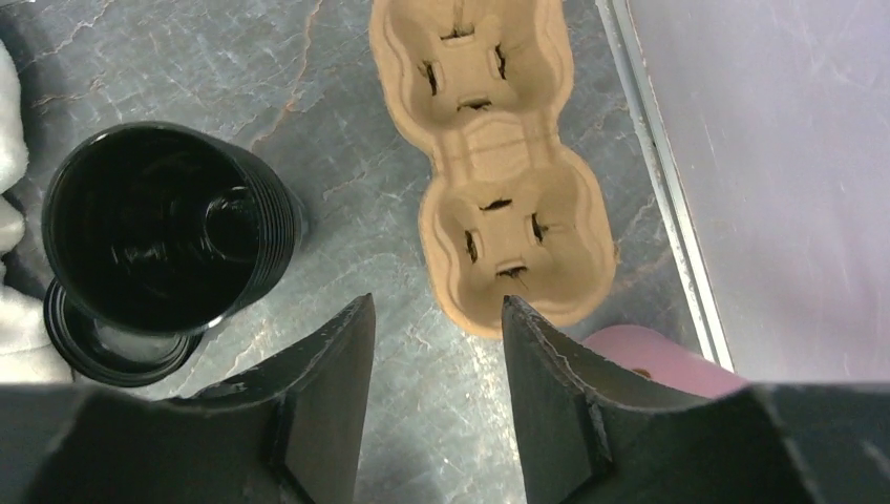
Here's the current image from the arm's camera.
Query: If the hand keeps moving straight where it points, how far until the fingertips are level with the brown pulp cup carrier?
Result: About 0.194 meters
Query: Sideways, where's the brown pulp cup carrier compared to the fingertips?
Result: Right: 0.020 meters
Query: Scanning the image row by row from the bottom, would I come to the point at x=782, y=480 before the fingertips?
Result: Yes
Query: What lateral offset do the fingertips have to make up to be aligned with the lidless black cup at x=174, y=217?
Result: Left: 0.146 meters
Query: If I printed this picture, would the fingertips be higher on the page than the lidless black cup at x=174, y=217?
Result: No
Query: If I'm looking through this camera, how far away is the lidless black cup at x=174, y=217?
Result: About 0.249 meters
